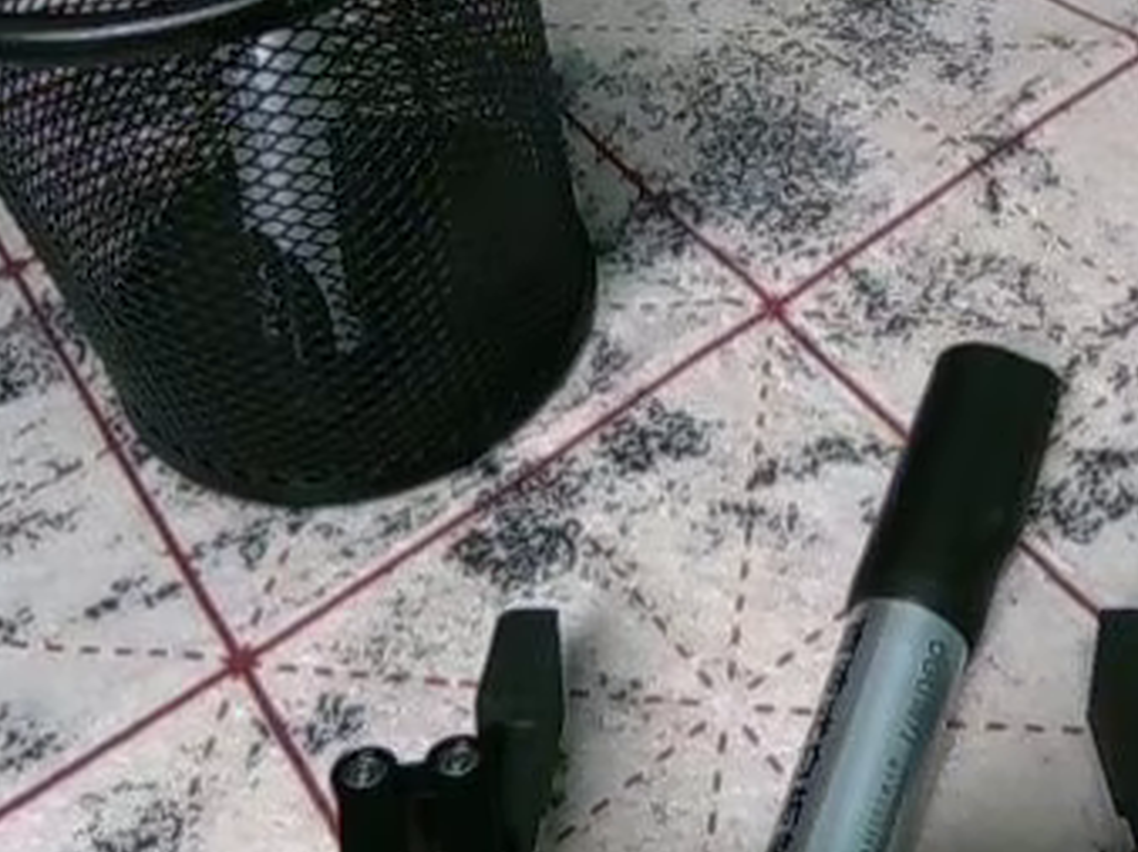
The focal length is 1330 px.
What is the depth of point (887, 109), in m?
0.267
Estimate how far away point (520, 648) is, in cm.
15.3
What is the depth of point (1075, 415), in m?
0.217
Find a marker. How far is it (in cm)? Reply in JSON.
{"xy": [964, 476], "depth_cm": 19.1}
